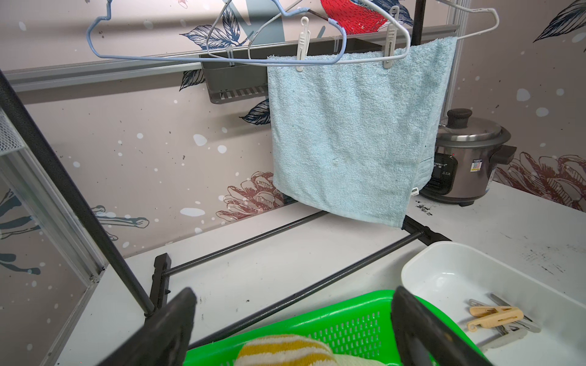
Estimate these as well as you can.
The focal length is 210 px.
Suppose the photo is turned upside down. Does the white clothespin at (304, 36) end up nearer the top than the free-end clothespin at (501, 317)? no
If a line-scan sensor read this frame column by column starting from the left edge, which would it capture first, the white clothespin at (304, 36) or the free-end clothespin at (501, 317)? the white clothespin
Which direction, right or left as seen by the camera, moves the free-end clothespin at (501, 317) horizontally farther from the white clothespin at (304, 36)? right
